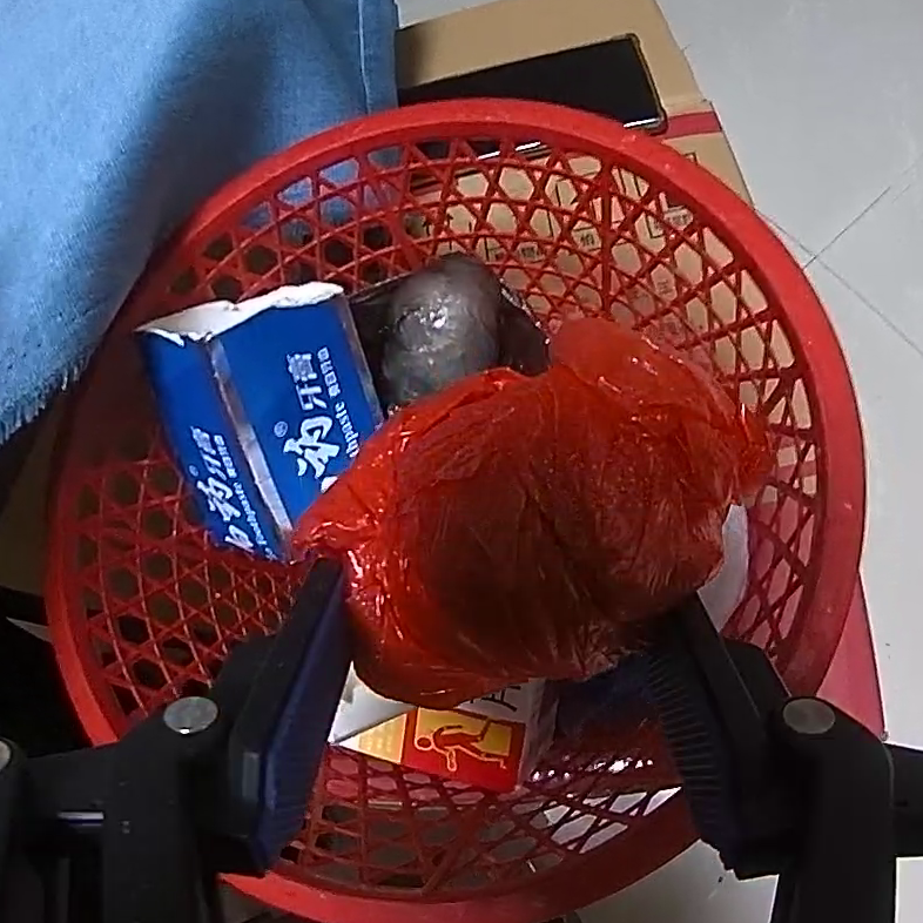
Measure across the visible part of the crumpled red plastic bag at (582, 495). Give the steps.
Physical span ≈ 7.0 cm
Edges: (351, 615), (745, 411)
Span in pixels = √((745 − 351)² + (615 − 411)²) = 444 px
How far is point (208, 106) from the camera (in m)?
0.226
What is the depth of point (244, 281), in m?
0.253
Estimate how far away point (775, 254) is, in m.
0.179
